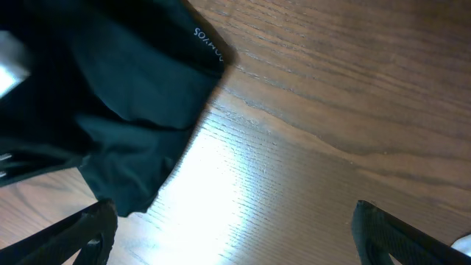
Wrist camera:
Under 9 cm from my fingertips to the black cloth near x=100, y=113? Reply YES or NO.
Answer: NO
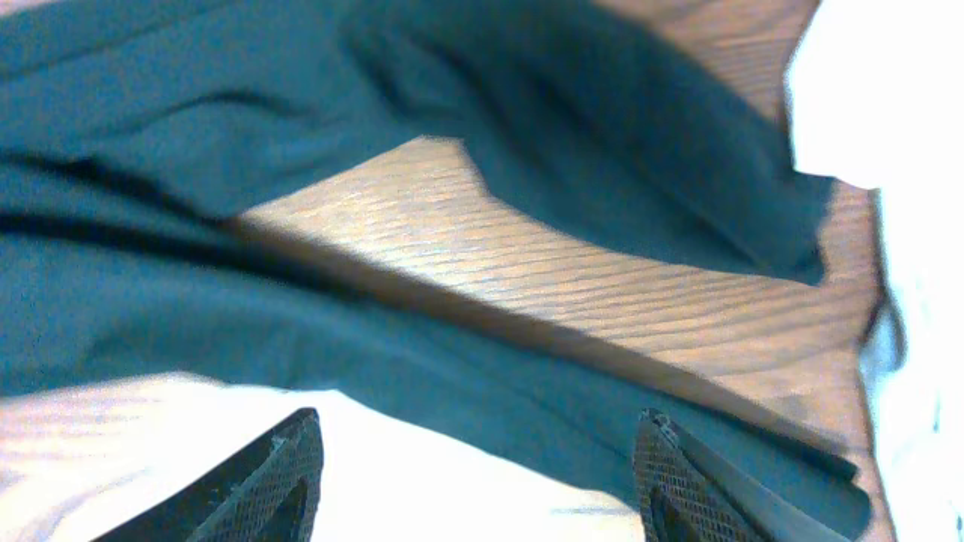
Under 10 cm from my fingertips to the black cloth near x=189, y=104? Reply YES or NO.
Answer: NO
